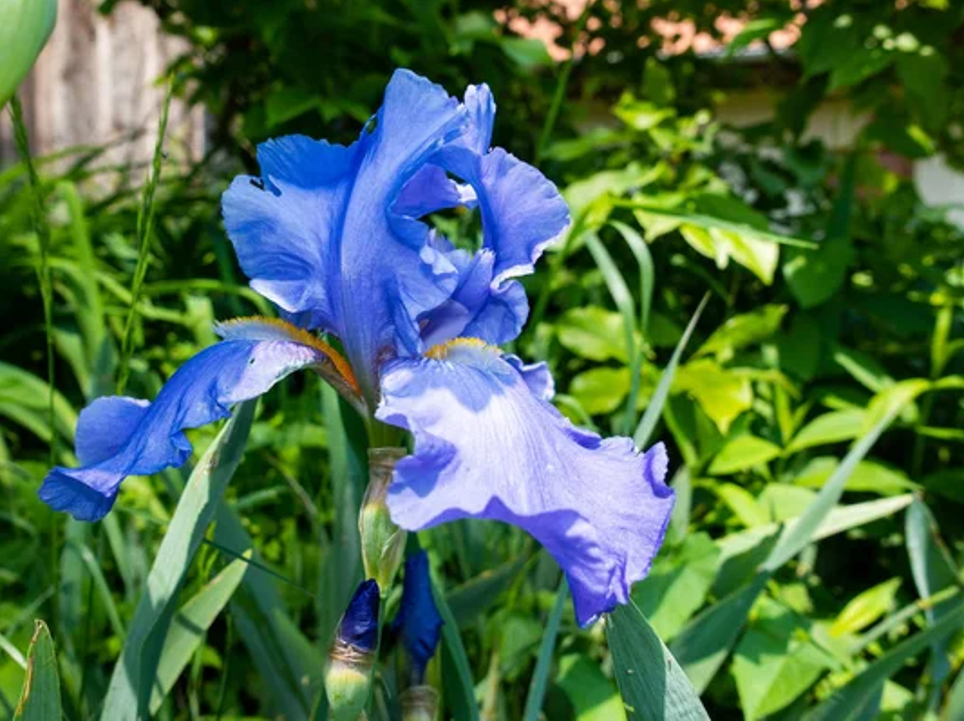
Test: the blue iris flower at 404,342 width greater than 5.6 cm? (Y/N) Y
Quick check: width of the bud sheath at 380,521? 1.0 cm
